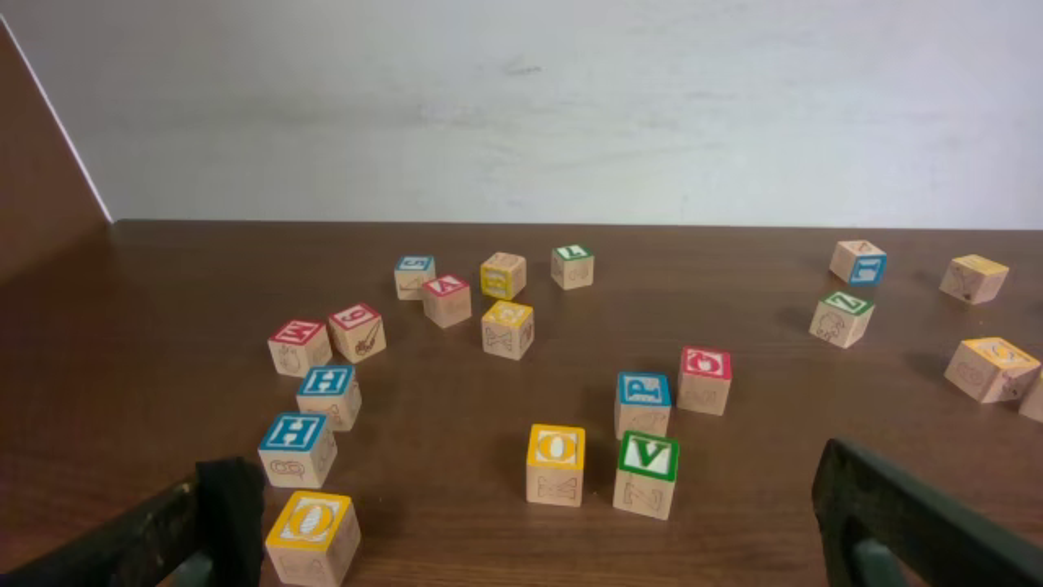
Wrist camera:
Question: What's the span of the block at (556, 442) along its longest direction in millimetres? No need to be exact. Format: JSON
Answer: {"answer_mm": 42}

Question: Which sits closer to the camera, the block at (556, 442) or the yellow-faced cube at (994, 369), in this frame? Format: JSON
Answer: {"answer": "block"}

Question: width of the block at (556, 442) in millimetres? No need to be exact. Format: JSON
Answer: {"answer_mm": 29}

